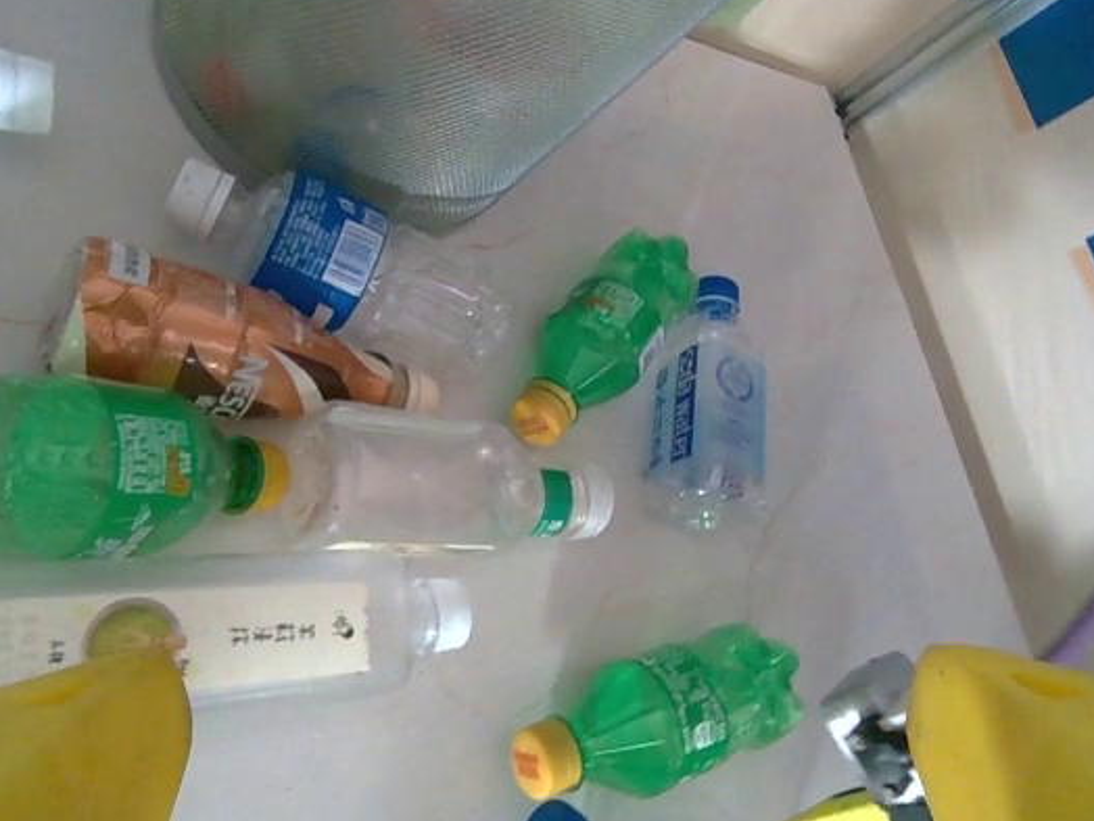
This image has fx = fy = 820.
If I poke the white-capped bottle seen at (368, 276) on its right side, will it slide toward the centre of the photo? No.
Which of the white label seen at (255, 636) or the white-capped bottle seen at (368, 276) sits with a smaller gap to the image's lower border? The white label.
